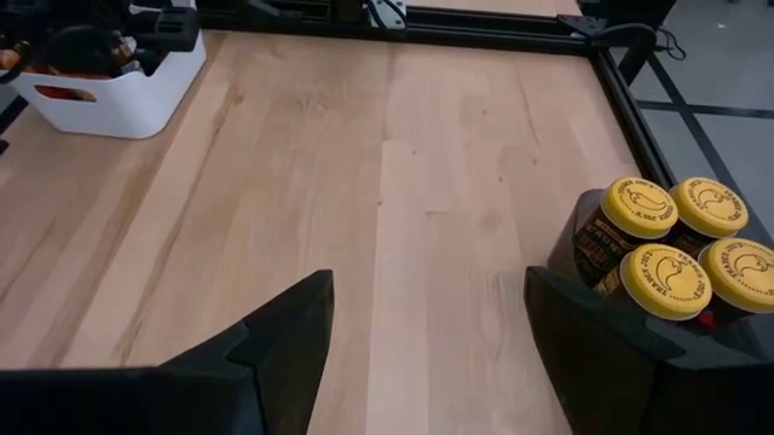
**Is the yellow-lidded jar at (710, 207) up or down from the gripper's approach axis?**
It's down.

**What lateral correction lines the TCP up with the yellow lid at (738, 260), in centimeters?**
It comes to 21.4 cm to the right.

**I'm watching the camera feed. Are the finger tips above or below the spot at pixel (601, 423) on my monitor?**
In the frame, the finger tips are above the spot at pixel (601, 423).

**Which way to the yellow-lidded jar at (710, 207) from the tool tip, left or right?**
Confirmed: right.

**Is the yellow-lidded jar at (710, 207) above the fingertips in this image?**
Yes.

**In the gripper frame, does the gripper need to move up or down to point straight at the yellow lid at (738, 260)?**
Move the gripper down.

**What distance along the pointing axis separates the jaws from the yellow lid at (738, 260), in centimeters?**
Roughly 13.0 cm ahead of the tips.

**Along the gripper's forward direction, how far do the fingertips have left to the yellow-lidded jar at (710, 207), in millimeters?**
Looks like 167 mm.

